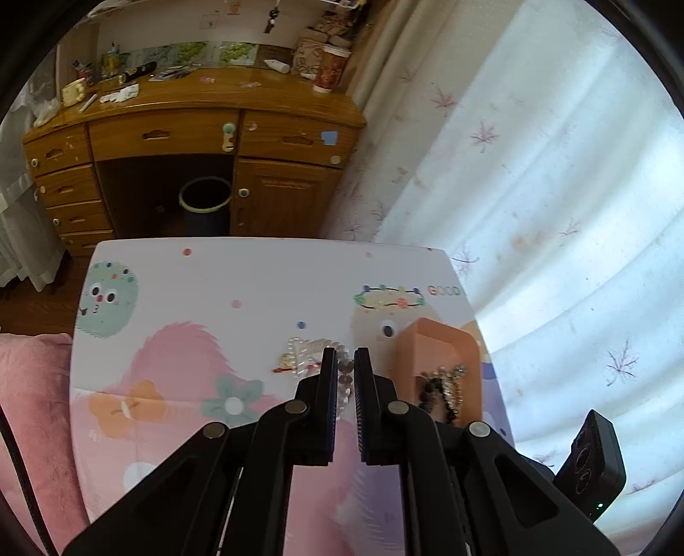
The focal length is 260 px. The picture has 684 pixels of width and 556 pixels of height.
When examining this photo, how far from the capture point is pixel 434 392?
1.066ft

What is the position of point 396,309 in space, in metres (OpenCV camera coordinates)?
(0.087, 0.030, 0.411)

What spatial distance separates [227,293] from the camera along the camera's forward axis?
33.0cm

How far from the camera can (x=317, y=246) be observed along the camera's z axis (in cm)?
42.3

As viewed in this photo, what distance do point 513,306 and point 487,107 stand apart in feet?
1.164

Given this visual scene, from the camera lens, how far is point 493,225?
1.341ft

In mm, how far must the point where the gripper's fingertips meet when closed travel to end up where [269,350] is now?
205

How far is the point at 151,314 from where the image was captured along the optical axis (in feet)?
0.901

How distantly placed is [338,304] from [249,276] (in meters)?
0.134

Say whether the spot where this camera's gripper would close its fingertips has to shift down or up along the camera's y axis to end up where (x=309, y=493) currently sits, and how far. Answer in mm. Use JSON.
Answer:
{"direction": "down", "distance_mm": 196}

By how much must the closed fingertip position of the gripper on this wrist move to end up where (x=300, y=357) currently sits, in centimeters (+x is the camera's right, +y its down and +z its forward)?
(-5.0, 4.9, 18.8)

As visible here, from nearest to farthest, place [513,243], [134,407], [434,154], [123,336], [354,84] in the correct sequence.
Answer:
[134,407]
[123,336]
[513,243]
[434,154]
[354,84]

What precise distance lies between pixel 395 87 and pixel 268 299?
622mm

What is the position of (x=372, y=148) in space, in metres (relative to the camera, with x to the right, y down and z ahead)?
(0.085, -0.386, 0.642)

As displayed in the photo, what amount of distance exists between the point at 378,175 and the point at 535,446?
2.276 feet

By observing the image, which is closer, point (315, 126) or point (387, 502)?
point (387, 502)

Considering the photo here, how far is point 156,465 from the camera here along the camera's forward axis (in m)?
0.188

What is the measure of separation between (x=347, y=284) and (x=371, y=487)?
29.3cm

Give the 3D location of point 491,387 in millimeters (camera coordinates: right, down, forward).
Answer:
(270, 174, 395)

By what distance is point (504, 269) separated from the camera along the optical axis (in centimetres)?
39.0

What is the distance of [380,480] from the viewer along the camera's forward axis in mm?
264

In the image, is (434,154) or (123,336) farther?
(434,154)

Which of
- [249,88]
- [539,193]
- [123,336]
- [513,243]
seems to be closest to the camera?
[123,336]

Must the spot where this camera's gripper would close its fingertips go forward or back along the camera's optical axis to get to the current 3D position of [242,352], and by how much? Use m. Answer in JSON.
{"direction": "forward", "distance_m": 0.167}

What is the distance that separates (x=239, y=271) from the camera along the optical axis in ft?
1.153

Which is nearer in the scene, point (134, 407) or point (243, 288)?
point (134, 407)

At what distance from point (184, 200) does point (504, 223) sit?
1.089 meters
